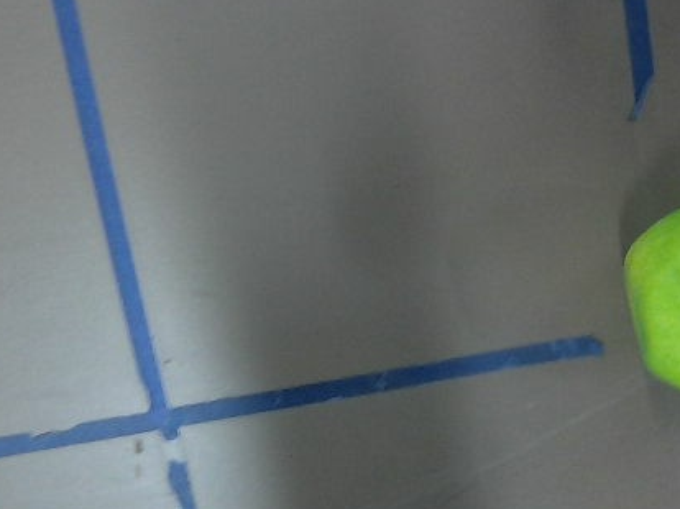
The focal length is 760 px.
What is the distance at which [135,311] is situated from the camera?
1.137 feet

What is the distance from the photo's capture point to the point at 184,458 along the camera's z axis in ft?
1.170

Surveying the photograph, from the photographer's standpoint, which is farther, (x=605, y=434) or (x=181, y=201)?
(x=605, y=434)

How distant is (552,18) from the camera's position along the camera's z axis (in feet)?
1.119

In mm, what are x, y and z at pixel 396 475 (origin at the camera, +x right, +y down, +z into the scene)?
(27, 105, 362)

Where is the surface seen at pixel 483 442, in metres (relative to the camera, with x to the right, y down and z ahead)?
(0.068, 0.089, 0.362)

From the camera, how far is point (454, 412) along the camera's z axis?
36.0 cm

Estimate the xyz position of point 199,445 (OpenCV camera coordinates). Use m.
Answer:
(-0.067, 0.091, 0.356)

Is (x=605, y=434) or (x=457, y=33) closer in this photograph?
(x=457, y=33)

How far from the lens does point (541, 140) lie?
0.347m

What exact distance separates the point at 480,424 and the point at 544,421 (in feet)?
0.099

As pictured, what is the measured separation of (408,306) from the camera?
35.3 cm

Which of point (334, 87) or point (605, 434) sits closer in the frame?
point (334, 87)

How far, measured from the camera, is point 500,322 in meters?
0.356

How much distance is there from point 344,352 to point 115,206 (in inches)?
4.89

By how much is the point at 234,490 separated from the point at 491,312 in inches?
5.82

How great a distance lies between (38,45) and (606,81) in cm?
25.1

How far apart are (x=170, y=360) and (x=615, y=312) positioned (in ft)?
0.680

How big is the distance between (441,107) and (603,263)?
10.3 cm

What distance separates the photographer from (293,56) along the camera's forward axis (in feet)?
1.105

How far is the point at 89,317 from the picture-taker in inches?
13.61
